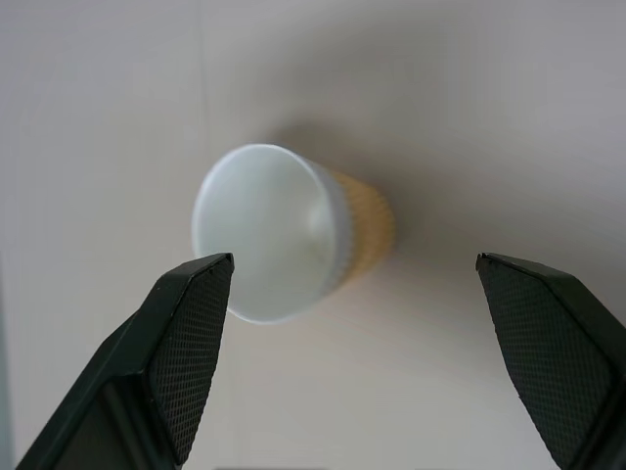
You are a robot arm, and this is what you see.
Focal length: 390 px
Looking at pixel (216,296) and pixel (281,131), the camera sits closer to pixel (216,296).
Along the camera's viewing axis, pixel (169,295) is 0.071 metres out.
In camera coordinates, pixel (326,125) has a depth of 0.228 metres.
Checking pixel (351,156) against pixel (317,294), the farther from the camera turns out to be pixel (351,156).
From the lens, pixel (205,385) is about 0.082 metres away.
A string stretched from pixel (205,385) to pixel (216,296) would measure 0.020 metres.
